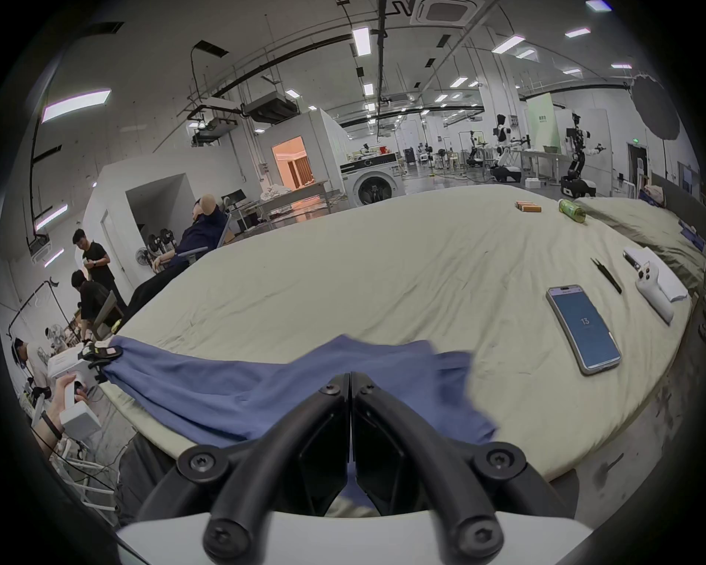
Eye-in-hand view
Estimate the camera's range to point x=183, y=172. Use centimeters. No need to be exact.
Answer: 385 cm
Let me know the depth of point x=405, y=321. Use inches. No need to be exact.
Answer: 12 in
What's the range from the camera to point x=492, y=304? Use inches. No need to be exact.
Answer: 10 in
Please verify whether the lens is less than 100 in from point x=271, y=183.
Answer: Nope
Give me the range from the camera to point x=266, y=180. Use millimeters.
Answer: 6234 mm
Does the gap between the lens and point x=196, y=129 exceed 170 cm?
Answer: Yep
